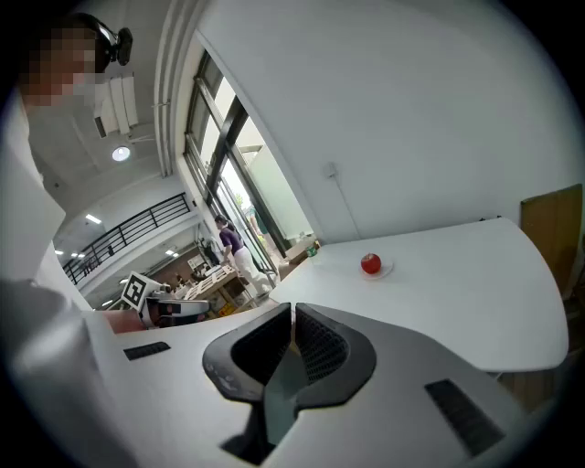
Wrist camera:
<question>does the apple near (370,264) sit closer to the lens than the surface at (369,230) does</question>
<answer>yep</answer>
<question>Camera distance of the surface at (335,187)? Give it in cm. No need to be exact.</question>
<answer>87cm</answer>
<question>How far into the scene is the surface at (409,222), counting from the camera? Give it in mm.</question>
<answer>651mm</answer>
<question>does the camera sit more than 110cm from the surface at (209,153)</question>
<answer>yep</answer>
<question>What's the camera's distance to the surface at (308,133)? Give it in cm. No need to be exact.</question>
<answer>80cm</answer>
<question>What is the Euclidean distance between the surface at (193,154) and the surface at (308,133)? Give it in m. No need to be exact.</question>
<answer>3.88m</answer>
